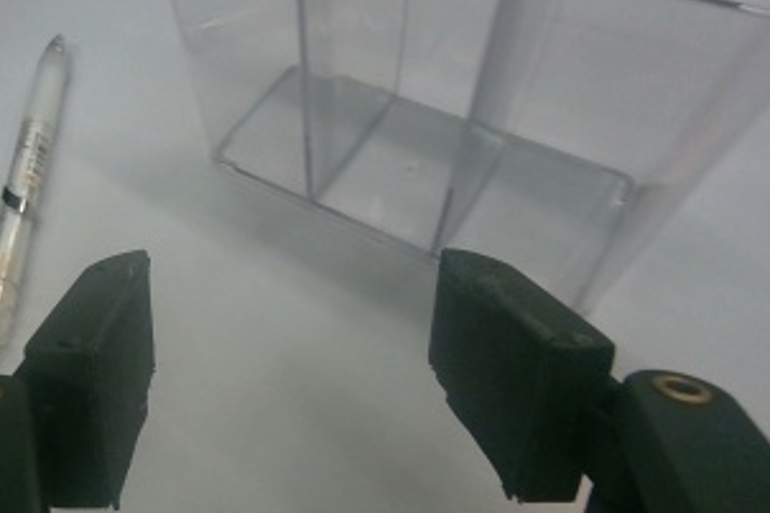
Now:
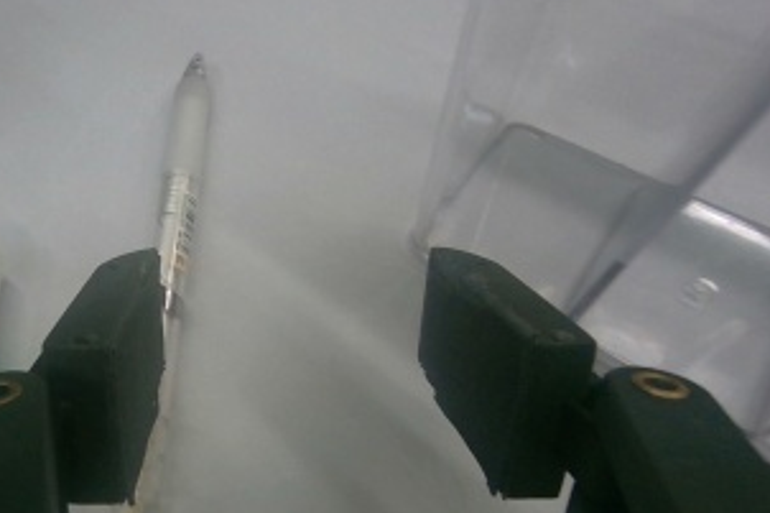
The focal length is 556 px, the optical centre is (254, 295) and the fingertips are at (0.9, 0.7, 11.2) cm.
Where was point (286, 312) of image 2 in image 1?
[122, 215]
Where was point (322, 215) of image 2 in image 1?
[147, 142]
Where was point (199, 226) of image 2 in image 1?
[52, 157]
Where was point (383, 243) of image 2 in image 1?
[196, 160]
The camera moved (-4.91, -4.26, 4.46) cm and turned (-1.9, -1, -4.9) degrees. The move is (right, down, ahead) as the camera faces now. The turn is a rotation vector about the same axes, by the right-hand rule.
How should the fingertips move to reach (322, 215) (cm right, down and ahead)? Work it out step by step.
Same point in image 1: (147, 142)
Lens distortion: small
With the camera's turn undone = (147, 142) rotated by (1.9, 1, 4.9) degrees = (170, 114)
Parallax in x = 170 − 322 = -152 px
Pixels from centre = 170 − 254 = -84 px
Depth = (focal length × move right − pixels from centre × move ahead) ÷ parallax = (556 × (-4.91) − (-84) × 4.46) ÷ (-152) = (-2729.96 − (-374.64)) ÷ (-152) = -2355.32 ÷ (-152) = 15.5 cm
Right of the camera = (x − centre x) × depth ÷ focal length = (322 − 254) × 15.5 ÷ 556 = 1.9 cm
Down from the camera = (y − centre y) × depth ÷ focal length = (215 − 295) × 15.5 ÷ 556 = -2.2 cm
From the fingertips = (right, down, depth) − fingertips = (1.9, -2.2, 15.5) − (0.9, 0.7, 11.2) = (1.0, -2.9, 4.3) cm
Is that point where the fingertips would close? no
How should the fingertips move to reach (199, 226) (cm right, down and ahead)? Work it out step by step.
Same point in image 1: (52, 157)
Lens distortion: small
With the camera's turn undone = (52, 157) rotated by (1.9, 1, 4.9) degrees = (74, 122)
Parallax in x = 74 − 199 = -125 px
Pixels from centre = 74 − 254 = -180 px
Depth = (focal length × move right − pixels from centre × move ahead) ÷ parallax = (556 × (-4.91) − (-180) × 4.46) ÷ (-125) = (-2729.96 − (-802.8)) ÷ (-125) = -1927.16 ÷ (-125) = 15.4 cm
Right of the camera = (x − centre x) × depth ÷ focal length = (199 − 254) × 15.4 ÷ 556 = -1.5 cm
Down from the camera = (y − centre y) × depth ÷ focal length = (226 − 295) × 15.4 ÷ 556 = -1.9 cm
From the fingertips = (right, down, depth) − fingertips = (-1.5, -1.9, 15.4) − (0.9, 0.7, 11.2) = (-2.4, -2.6, 4.2) cm
Is that point where the fingertips would close? no
